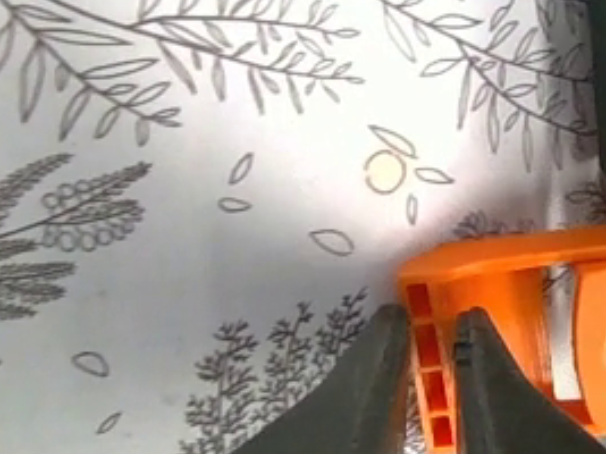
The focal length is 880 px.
Measured in 3D, the distance from the spot at pixel 171,123 to the spot at pixel 564,280 is 7.6cm.
The distance between the lens and the spot at pixel 46,377 is 12.8cm.
As far as I can tell, the spot at pixel 564,280 is 15.7cm from the camera.
The spot at pixel 525,191 is at a depth of 15.6cm.
As far as I can tell, the spot at pixel 171,123 is 12.7cm from the camera.
The real-world distance between the spot at pixel 525,191 and the spot at pixel 46,377 is approximately 8.4cm.
From where the picture was taken, the spot at pixel 464,130 is about 14.8cm away.
The spot at pixel 64,255 appears at a camera distance of 12.5cm.
